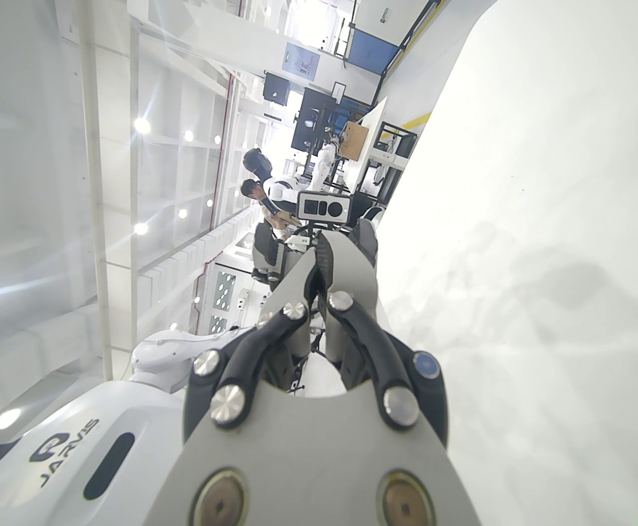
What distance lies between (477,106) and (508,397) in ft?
1.360

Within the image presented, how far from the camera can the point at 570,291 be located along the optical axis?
0.172m

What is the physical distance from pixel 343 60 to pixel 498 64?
5392 mm

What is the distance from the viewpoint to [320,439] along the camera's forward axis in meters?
0.053

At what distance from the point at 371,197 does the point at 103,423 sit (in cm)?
243.3

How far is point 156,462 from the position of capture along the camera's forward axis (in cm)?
30.8

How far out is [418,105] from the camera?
2.381m

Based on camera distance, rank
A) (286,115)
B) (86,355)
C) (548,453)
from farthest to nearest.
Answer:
(286,115)
(86,355)
(548,453)

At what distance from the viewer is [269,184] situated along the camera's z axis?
1.860 meters

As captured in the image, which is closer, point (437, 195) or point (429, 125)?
point (437, 195)

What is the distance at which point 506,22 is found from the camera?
1.179 feet

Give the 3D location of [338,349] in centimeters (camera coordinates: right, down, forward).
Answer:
(0.7, 3.8, 8.8)

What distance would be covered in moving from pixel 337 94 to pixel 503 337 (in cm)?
544.7

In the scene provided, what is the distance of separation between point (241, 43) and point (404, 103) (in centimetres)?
260.3

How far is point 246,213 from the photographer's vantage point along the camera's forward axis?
5970 mm

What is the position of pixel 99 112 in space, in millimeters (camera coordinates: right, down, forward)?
(-2551, -1605, 2519)

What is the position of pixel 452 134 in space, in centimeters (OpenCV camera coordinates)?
(24.2, -21.8, 41.4)

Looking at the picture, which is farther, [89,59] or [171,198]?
[171,198]

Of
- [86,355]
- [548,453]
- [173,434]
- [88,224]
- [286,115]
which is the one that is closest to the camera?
[548,453]

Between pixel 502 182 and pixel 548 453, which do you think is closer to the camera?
pixel 548 453

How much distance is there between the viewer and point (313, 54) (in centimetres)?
397.7

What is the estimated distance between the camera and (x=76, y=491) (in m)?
0.246

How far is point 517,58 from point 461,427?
1.541 feet
